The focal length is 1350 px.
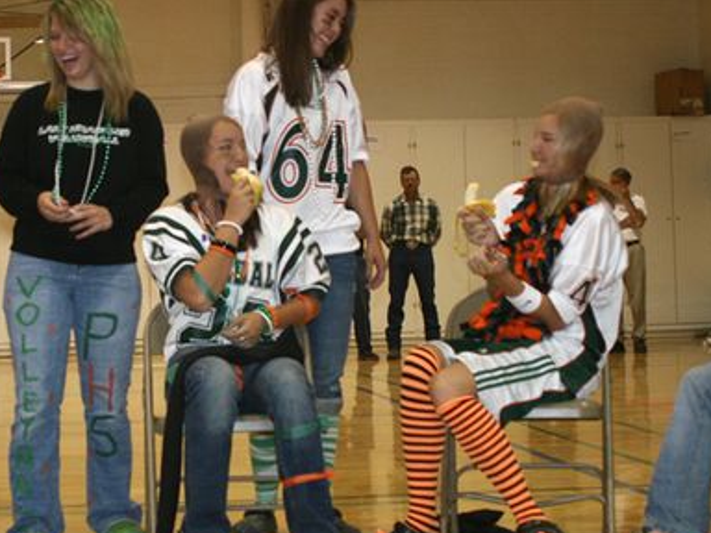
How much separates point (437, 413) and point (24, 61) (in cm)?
973

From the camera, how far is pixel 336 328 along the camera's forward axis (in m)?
3.80

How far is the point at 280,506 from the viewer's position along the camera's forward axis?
353 centimetres

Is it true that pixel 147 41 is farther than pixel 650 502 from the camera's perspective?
Yes

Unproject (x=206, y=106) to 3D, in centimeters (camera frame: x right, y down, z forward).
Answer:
(-149, -161, 1347)

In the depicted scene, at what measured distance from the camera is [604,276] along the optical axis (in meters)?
3.52

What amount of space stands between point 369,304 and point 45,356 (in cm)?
914

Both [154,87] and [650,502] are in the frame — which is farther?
[154,87]

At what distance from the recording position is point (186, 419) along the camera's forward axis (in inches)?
128

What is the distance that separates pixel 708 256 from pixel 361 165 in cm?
1070

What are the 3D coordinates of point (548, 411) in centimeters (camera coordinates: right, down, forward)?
(50, 38, 352)

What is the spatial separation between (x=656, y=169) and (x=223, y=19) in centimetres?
469

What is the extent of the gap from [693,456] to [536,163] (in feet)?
2.85

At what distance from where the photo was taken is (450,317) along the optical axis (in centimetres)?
390

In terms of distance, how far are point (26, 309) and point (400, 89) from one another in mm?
10606

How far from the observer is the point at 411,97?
14.0 metres

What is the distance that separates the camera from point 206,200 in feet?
11.6

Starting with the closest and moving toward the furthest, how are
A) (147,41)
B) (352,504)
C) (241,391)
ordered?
(241,391)
(352,504)
(147,41)

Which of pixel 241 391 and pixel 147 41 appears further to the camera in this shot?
pixel 147 41

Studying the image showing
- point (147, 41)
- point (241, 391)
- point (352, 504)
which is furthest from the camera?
point (147, 41)

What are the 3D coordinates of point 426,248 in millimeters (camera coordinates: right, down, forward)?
(609, -151, 11605)

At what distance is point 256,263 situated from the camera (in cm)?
352

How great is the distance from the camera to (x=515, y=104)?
46.4ft
